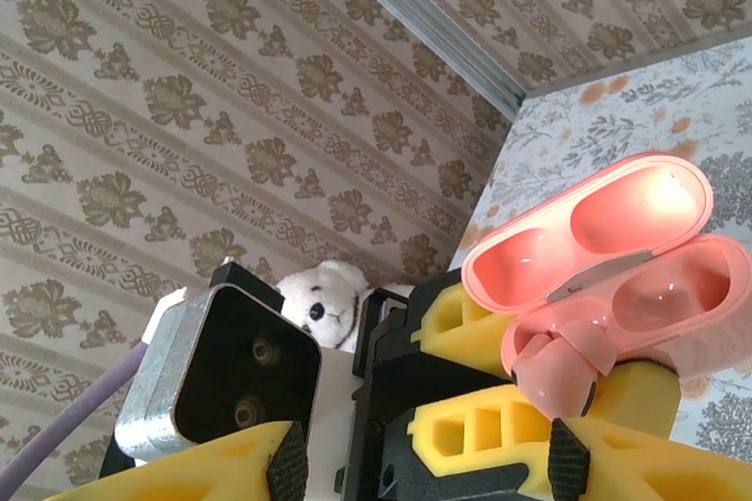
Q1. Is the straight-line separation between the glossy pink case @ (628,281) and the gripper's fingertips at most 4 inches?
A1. Yes

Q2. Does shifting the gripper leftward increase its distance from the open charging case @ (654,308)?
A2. Yes

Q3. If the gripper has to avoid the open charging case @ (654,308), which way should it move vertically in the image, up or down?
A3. Down

